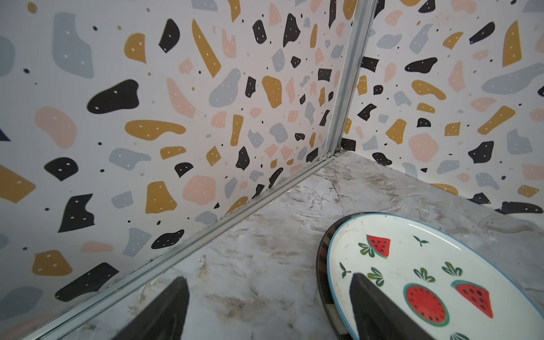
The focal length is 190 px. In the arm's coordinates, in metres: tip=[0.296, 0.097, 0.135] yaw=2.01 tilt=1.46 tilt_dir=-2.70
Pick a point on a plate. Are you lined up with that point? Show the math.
Plate: pixel (446, 287)
Spot straight below the gripper: below the image
Gap right in the image: about 0.213 m
Gap up in the image: about 0.067 m
Image right, in the arm's axes = (cos(yaw), sin(yaw)) = (cos(2.01), sin(2.01)) = (-0.425, 0.905)
Image up, in the arm's axes = (-sin(yaw), cos(yaw)) = (-0.905, -0.425)
Move = gap right * image right + gap up * image up = 0.213 * (-0.425, 0.905) + 0.067 * (-0.905, -0.425) = (-0.151, 0.164) m
New position = tip + move = (0.296, 0.097) + (-0.151, 0.164) = (0.145, 0.261) m
Length of the move = sqrt((-0.151)^2 + 0.164^2) = 0.223 m
Lined up (within 0.02 m)? 0.223 >= 0.02, so no
